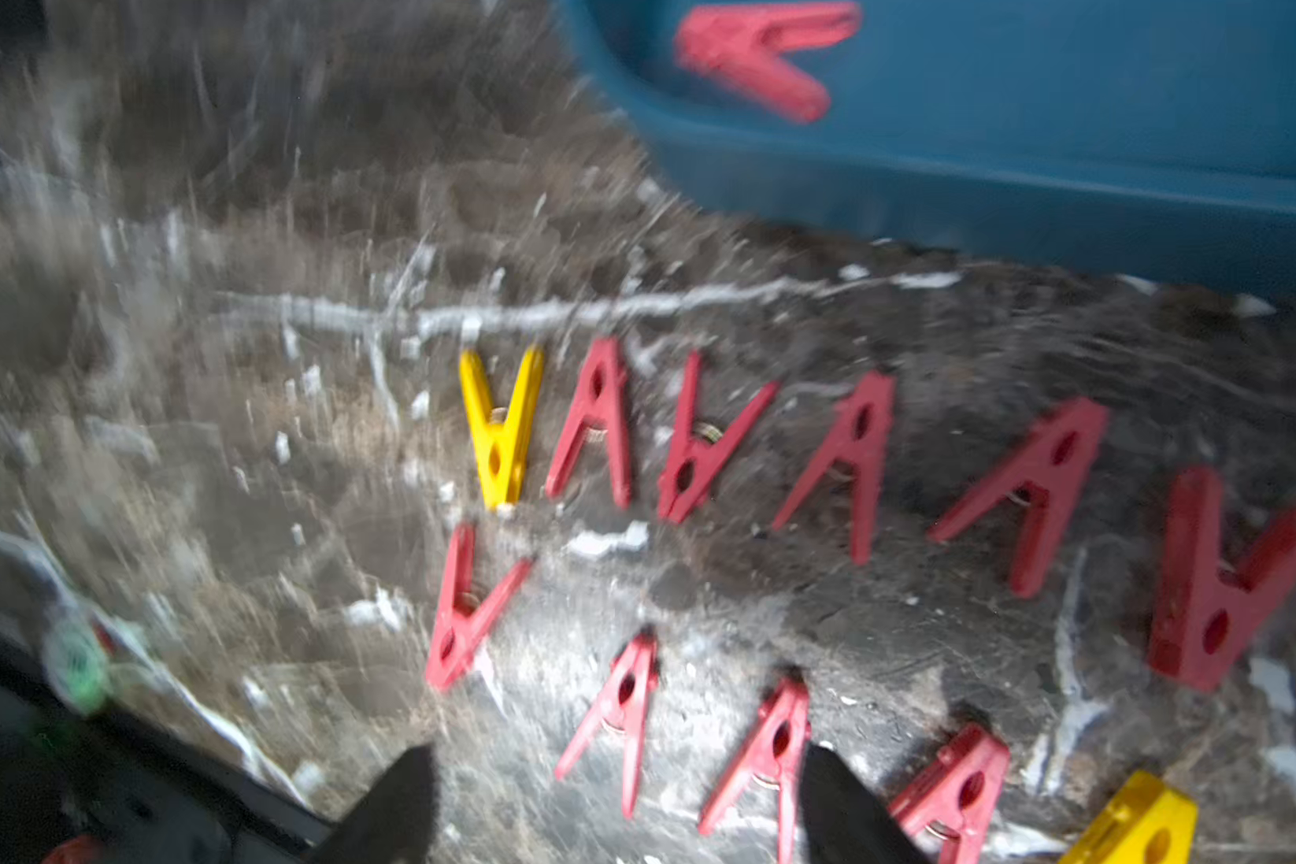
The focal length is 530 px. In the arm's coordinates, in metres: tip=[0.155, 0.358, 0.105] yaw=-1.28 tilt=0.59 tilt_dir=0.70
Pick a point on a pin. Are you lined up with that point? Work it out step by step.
Pin: pixel (1127, 854)
Going straight down, the gripper lands at: (686, 638)
Offset right in the image ~ 0.122 m
Offset up in the image ~ -0.044 m
Image right, in the arm's axes = (cos(yaw), sin(yaw)) = (cos(-1.28), sin(-1.28)) = (0.287, -0.958)
Image up, in the arm's axes = (-sin(yaw), cos(yaw)) = (0.958, 0.287)
Move = offset right * image right + offset up * image up = 0.122 * (0.287, -0.958) + (-0.044) * (0.958, 0.287) = (-0.007, -0.130) m
New position = tip + move = (0.155, 0.358) + (-0.007, -0.130) = (0.148, 0.228) m
Length of the move = sqrt((-0.007)**2 + (-0.130)**2) = 0.130 m
Lined up (within 0.02 m)? 0.130 >= 0.02, so no
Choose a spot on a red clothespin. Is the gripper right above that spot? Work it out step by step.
Red clothespin: pixel (1216, 605)
Going straight down, the gripper lands at: (686, 638)
Offset right in the image ~ 0.143 m
Offset up in the image ~ 0.020 m
Image right, in the arm's axes = (cos(yaw), sin(yaw)) = (cos(-1.28), sin(-1.28)) = (0.287, -0.958)
Image up, in the arm's axes = (-sin(yaw), cos(yaw)) = (0.958, 0.287)
Move = offset right * image right + offset up * image up = 0.143 * (0.287, -0.958) + 0.020 * (0.958, 0.287) = (0.060, -0.131) m
New position = tip + move = (0.155, 0.358) + (0.060, -0.131) = (0.215, 0.227) m
Length of the move = sqrt(0.060**2 + (-0.131)**2) = 0.144 m
Lined up (within 0.02 m)? 0.144 >= 0.02, so no
